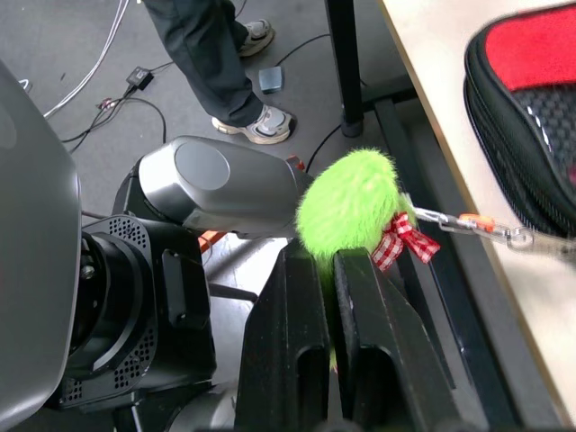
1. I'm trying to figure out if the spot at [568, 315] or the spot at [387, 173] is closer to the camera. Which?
The spot at [387, 173].
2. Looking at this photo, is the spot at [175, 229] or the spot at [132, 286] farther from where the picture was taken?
The spot at [175, 229].
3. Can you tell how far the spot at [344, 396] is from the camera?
2.8 inches.
